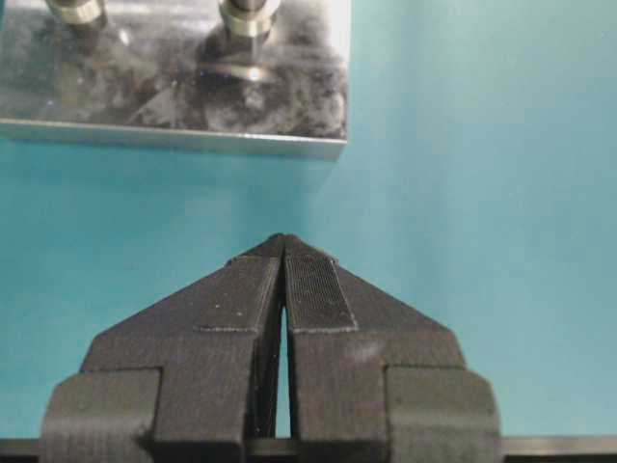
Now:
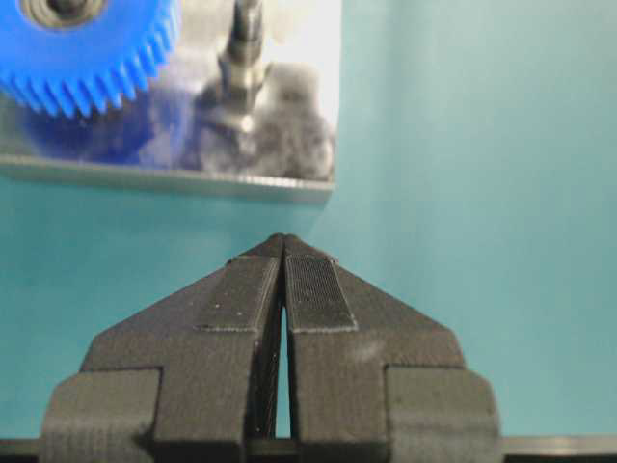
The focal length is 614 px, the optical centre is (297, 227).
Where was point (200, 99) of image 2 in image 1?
[202, 50]
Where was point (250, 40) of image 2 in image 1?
out of view
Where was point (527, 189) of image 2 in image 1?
[551, 139]
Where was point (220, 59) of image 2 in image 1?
[221, 7]
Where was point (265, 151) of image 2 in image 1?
[273, 106]
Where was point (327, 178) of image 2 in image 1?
[338, 134]
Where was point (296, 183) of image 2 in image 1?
[305, 140]
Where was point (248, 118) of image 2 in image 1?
[254, 69]
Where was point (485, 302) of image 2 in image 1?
[503, 259]
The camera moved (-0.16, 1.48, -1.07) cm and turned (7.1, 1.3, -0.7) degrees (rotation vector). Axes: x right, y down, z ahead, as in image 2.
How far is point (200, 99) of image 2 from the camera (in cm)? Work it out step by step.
In image 1: (202, 50)
Lens distortion: small
Without the rotation = (202, 50) rotated by (-7.1, -1.3, 0.7) degrees = (192, 128)
Shift in y = 128 − 99 = 29 px
Pixels from centre = 128 − 227 = -99 px
Depth = (focal length × move down − pixels from centre × move ahead) / shift = (614 × 1.48 − (-99) × (-1.07)) / 29 = (908.72 − 105.93) / 29 = 802.79 / 29 = 27.7 cm
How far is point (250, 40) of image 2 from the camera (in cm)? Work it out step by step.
In image 1: out of view, so can't triangulate
Depth by eye ≈ 24.2 cm
